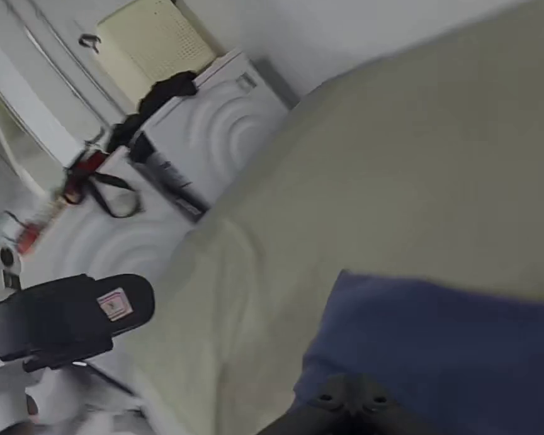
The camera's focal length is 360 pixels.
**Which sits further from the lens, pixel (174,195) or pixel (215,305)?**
Pixel (174,195)

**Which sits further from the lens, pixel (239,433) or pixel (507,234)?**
Pixel (239,433)

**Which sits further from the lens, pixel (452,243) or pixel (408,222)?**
Pixel (408,222)

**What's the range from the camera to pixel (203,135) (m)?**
~1.241 m

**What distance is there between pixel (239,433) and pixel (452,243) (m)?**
~0.277 m

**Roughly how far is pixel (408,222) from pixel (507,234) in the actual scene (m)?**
~0.120 m

